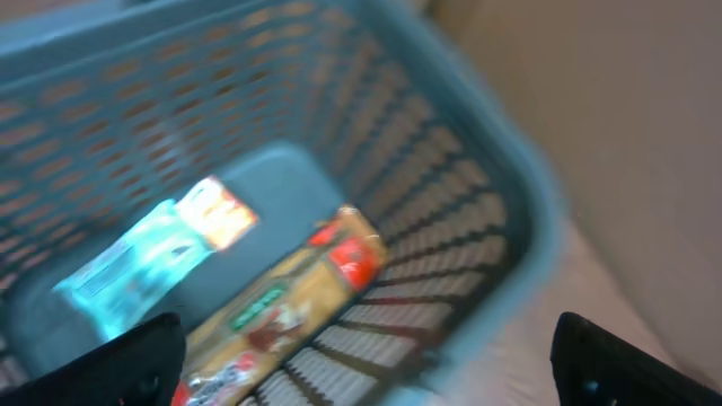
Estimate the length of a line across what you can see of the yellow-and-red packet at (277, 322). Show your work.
Physical size ≈ 8.3 cm
Opposite edges: (247, 288), (299, 346)
Size in the image = √((299 - 247)² + (346 - 288)²) = 78 px
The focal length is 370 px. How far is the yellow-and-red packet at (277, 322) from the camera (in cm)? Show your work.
Distance from the camera = focal length × physical size / size in the image = 370 × 8.3 / 78 = 39.4 cm
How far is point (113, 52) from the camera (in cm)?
22.3
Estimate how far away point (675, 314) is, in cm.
57.2
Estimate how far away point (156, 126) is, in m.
0.299
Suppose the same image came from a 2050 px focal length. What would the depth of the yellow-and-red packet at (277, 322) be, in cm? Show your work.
Distance from the camera = focal length × physical size / size in the image = 2050 × 8.3 / 78 = 218.1 cm
